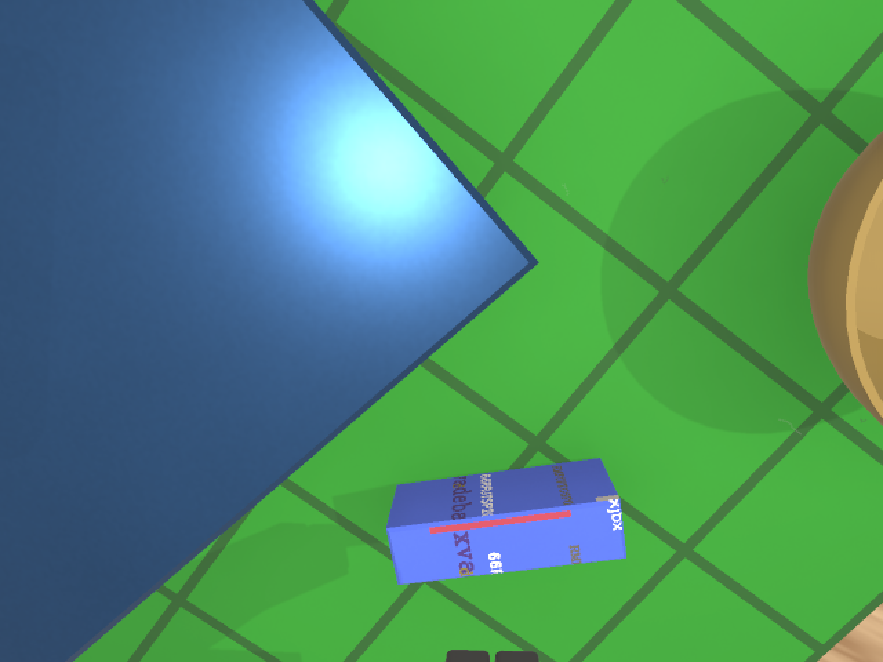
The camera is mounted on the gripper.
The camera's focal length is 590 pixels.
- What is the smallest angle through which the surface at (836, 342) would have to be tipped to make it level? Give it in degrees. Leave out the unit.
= 83
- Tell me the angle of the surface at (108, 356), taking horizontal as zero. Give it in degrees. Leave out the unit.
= 0
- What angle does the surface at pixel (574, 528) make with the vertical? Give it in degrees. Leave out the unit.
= 90
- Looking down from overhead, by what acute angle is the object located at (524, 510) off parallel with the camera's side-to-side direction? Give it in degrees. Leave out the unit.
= 10
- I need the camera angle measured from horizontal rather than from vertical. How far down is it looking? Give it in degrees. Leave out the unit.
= 76
